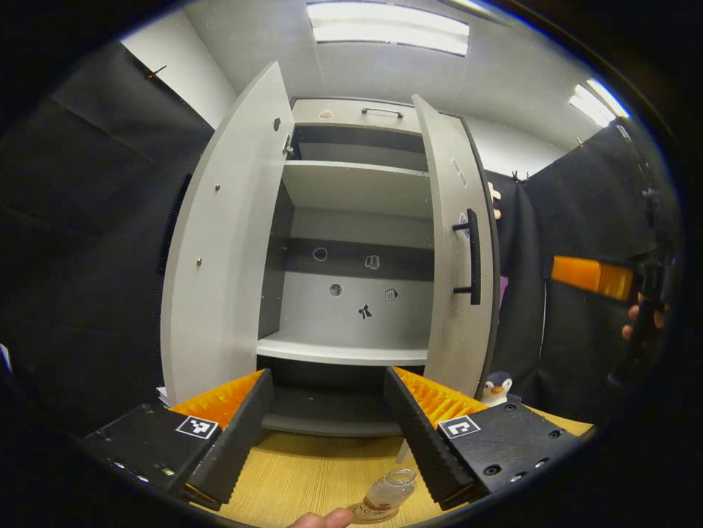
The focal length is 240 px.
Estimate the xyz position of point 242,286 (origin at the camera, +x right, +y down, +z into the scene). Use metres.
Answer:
(-0.159, 0.037, 0.318)

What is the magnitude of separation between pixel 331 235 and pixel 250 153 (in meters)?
0.431

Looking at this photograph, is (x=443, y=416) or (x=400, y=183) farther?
(x=400, y=183)

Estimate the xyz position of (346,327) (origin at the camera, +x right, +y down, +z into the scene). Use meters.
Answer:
(-0.013, 0.211, 0.675)

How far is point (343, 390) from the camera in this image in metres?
0.609

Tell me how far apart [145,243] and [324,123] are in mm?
751

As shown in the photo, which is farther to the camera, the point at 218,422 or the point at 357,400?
the point at 357,400

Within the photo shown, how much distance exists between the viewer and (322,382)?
614 mm

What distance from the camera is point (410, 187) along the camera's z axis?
1.763ft

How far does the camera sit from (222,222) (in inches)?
9.60

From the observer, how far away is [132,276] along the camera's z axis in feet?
1.804

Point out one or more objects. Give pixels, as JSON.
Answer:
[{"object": "wooden table", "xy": [309, 477]}, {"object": "coaster", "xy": [367, 516]}]

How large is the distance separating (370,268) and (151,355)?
2.945 feet

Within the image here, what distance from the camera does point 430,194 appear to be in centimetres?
55.9

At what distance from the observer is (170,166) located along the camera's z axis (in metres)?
0.666

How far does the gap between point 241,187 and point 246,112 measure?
125 mm

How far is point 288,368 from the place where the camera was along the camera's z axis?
0.612 m
